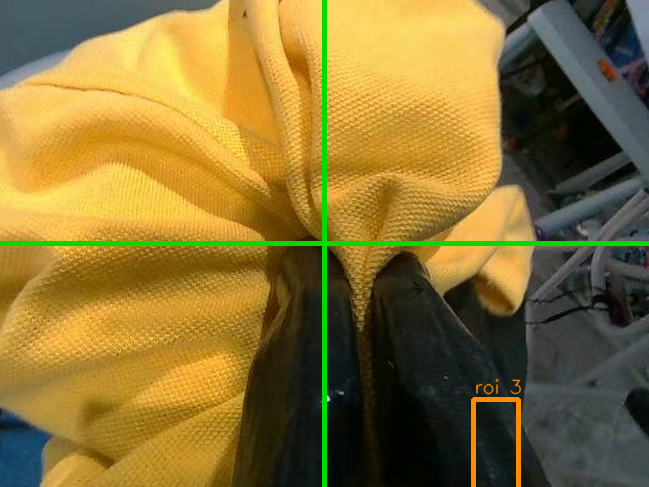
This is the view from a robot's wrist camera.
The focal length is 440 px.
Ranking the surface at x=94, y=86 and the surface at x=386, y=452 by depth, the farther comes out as the surface at x=94, y=86.
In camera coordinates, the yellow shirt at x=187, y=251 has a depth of nine centimetres.
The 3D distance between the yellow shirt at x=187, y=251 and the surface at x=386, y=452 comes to five centimetres.
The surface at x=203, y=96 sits eleven centimetres from the camera.
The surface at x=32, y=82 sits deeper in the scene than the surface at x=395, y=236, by three centimetres.
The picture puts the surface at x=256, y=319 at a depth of nine centimetres.
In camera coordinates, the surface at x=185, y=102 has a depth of ten centimetres.
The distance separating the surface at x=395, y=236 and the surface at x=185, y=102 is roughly six centimetres.
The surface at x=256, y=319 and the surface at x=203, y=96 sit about six centimetres from each other.
